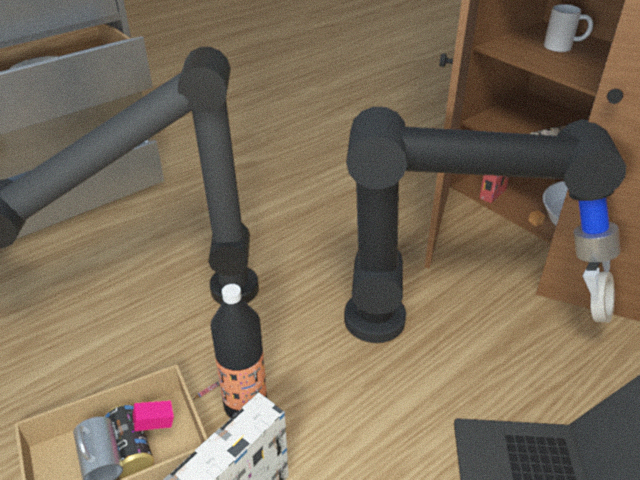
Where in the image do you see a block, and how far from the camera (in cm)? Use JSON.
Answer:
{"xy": [153, 415], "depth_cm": 110.5}

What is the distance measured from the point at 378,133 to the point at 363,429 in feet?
1.843

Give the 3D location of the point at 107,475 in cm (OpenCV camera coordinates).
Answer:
(-36.5, 40.4, 105.3)

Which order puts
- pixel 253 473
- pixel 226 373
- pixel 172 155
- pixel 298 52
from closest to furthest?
pixel 253 473 < pixel 226 373 < pixel 172 155 < pixel 298 52

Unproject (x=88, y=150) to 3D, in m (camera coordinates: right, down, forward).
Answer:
(-0.414, -0.160, 1.096)

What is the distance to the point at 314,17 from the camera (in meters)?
2.951

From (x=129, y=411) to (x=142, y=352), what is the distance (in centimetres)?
20.9

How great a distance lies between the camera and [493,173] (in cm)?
113.1

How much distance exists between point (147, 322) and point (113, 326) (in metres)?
0.075

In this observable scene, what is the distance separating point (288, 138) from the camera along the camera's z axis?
6.717 feet

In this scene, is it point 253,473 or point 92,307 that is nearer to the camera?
point 253,473

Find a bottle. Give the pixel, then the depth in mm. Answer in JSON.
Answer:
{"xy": [238, 351], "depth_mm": 1062}

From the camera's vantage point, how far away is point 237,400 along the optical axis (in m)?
1.148

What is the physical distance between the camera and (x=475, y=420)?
3.871ft

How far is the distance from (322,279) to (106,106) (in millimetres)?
735

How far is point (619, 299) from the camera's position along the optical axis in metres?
1.379

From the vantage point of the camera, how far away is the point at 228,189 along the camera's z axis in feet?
4.136

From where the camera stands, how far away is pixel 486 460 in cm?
111.4

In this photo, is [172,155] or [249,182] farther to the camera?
[172,155]
